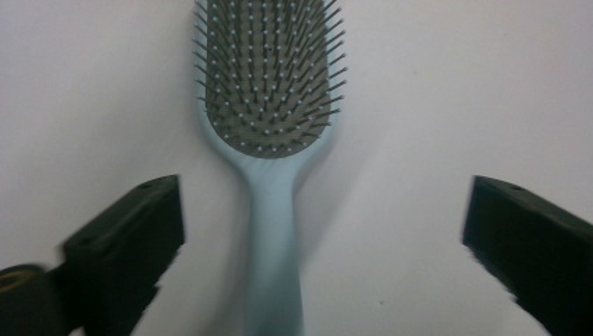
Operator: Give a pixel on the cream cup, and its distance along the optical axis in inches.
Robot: I don't see the cream cup anywhere in the frame.
Operator: What's the distance to the spot at [413, 147] from the camera position? Use a full sentence.
Robot: The range from the camera to the spot at [413, 147] is 7.0 inches.
Operator: Locate a handle and estimate the distance from the camera (inches).
Robot: [274, 266], 5.4 inches
